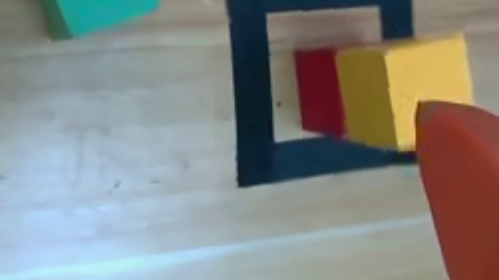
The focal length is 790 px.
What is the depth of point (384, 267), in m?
0.402
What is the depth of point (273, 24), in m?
0.382
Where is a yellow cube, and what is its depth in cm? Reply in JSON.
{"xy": [388, 78], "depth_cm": 30.9}
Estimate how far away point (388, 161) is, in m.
0.401
